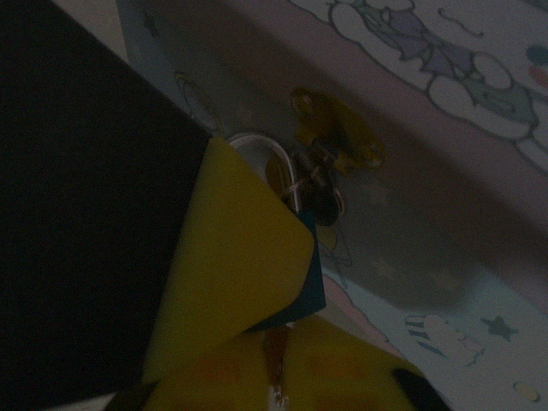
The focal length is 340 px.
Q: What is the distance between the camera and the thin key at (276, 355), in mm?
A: 76 mm
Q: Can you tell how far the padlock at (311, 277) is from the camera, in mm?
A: 79 mm
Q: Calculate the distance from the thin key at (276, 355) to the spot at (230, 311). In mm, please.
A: 29 mm
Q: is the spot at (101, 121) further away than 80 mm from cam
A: no
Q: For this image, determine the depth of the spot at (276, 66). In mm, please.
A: 73 mm
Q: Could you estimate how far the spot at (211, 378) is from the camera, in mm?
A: 63 mm
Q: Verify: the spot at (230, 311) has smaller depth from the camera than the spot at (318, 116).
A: yes
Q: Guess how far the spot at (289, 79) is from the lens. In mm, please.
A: 72 mm
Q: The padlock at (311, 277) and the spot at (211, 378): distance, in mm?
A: 30 mm
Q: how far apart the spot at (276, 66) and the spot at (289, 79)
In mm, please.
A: 4 mm
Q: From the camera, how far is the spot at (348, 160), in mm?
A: 76 mm
